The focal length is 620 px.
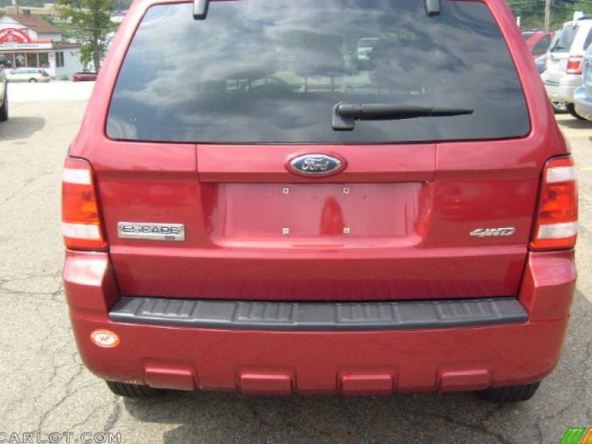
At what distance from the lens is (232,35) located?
238 cm

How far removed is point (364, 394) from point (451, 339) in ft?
1.34

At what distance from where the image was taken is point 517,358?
7.72ft

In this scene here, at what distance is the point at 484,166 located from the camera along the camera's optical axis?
2.26 meters

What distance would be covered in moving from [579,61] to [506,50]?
10.2 m

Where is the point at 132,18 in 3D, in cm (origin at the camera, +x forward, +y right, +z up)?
(248, -66, 82)

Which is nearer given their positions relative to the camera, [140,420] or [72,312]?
[72,312]

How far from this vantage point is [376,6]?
2.36m

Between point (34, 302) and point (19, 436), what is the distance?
5.12 ft

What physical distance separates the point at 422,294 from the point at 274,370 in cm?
63

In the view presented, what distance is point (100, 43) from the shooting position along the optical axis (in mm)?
59233

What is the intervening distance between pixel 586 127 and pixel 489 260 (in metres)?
10.5

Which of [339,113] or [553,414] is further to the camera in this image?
[553,414]

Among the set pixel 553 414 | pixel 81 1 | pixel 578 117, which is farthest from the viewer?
pixel 81 1

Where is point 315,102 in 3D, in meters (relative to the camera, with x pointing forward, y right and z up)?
(2.28, 0.07, 0.44)

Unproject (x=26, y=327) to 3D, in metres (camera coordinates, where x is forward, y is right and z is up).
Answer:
(3.95, -1.69, -0.66)

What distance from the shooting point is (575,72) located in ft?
37.2

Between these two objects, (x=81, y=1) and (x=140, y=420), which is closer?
(x=140, y=420)

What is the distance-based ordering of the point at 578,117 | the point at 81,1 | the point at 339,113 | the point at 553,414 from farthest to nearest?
the point at 81,1
the point at 578,117
the point at 553,414
the point at 339,113

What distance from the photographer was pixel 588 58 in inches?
379

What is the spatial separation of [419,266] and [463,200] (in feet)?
0.96

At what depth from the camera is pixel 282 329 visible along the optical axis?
2265mm

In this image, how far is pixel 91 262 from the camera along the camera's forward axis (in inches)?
95.1
